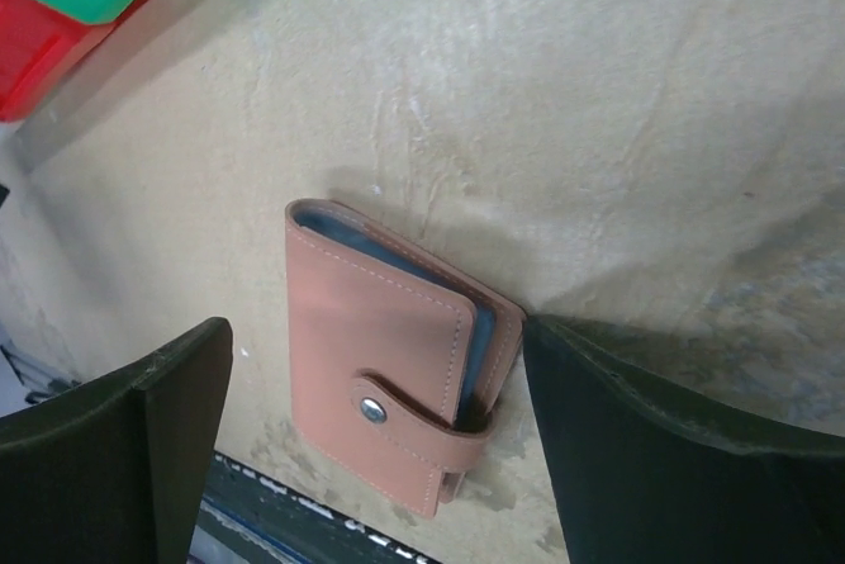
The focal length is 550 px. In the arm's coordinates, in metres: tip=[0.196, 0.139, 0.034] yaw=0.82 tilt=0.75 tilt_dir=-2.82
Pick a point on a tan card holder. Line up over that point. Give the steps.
Tan card holder: at (404, 330)
Spot straight below the gripper: (396, 310)
Offset right in the picture ≈ 0.003 m
Offset up in the picture ≈ -0.006 m
Picture right, in the arm's axes = (cos(yaw), sin(yaw)) = (cos(0.82), sin(0.82)) = (0.682, 0.731)
Picture up, in the arm's axes = (-sin(yaw), cos(yaw)) = (-0.731, 0.682)
Move = offset right × picture right + offset up × picture up = 0.003 × (0.682, 0.731) + (-0.006) × (-0.731, 0.682) = (0.006, -0.002) m
Goal = tip + move = (0.196, 0.139) + (0.006, -0.002) = (0.202, 0.137) m
Distance to move = √(0.006² + (-0.002)²) = 0.006 m
Lined up to begin with (within 0.02 m)? 0.006 < 0.02, so yes
